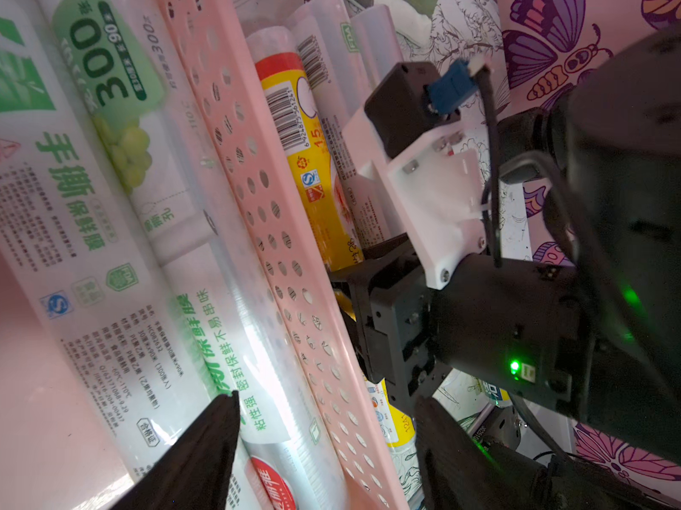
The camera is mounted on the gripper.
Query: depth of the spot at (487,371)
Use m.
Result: 0.125 meters
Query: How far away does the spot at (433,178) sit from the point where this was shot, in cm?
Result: 12.7 centimeters
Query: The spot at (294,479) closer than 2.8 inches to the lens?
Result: no
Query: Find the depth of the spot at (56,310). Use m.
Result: 0.106 meters
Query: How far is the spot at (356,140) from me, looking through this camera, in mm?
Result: 133 millimeters
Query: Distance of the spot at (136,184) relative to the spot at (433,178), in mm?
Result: 132 millimeters
